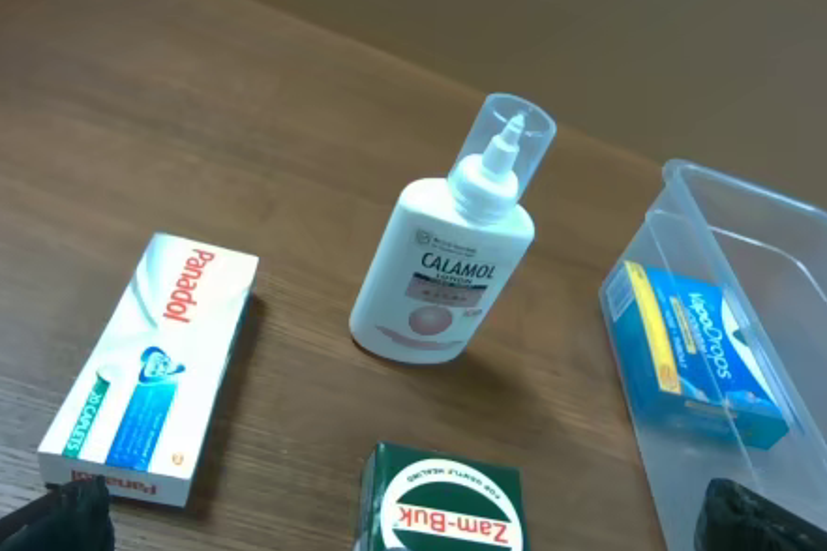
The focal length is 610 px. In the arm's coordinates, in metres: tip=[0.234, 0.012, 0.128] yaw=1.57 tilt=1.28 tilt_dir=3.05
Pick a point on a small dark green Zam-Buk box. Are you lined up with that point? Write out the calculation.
Small dark green Zam-Buk box: at (441, 533)
Going straight down, the gripper lands: below the picture
Gap right in the picture ≈ 0.053 m
Gap up in the picture ≈ 0.057 m
Picture right, in the arm's axes = (cos(yaw), sin(yaw)) = (cos(1.57), sin(1.57)) = (0.001, 1.000)
Picture up, in the arm's axes = (-sin(yaw), cos(yaw)) = (-1.000, 0.001)
Move = gap right × picture right + gap up × picture up = 0.053 × (0.001, 1.000) + 0.057 × (-1.000, 0.001) = (-0.057, 0.053) m
New position = tip + move = (0.234, 0.012) + (-0.057, 0.053) = (0.177, 0.065) m
Distance to move = √((-0.057)² + 0.053²) = 0.078 m
Lined up (within 0.02 m)? 0.078 ≥ 0.02, so no
